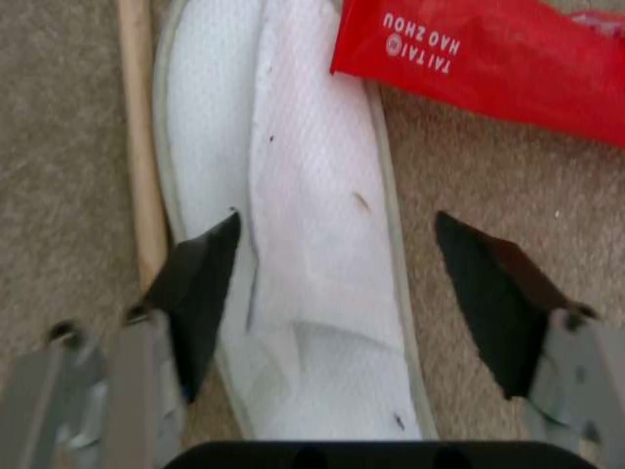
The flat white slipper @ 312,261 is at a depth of 15.8 centimetres.
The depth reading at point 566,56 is 13.9 centimetres.
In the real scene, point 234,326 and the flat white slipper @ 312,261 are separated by 4.7 centimetres, point to point.
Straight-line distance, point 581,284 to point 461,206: 7.2 centimetres.
